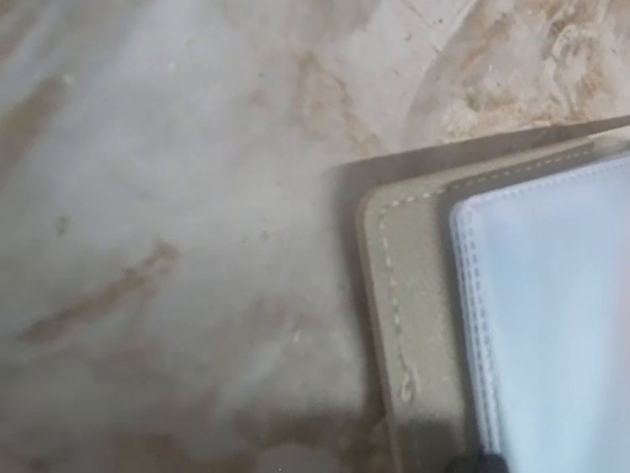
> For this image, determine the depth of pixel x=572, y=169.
10.6cm.
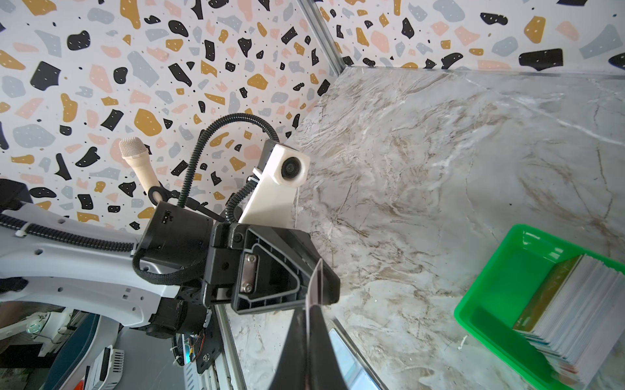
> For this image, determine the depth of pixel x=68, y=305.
30.7cm.
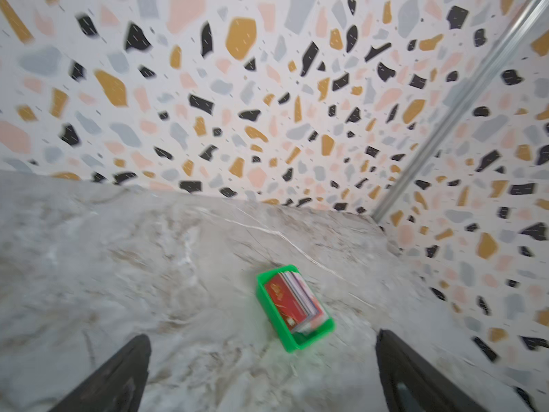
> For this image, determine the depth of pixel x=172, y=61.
42.8cm.
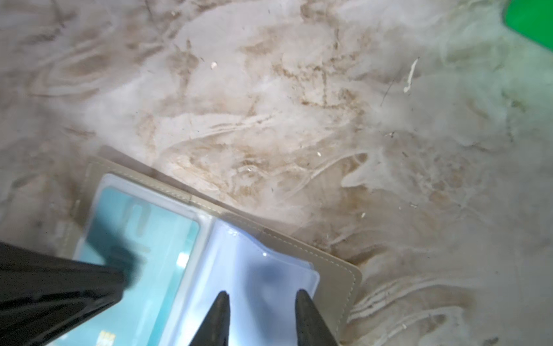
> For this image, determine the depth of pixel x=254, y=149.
12.4cm.
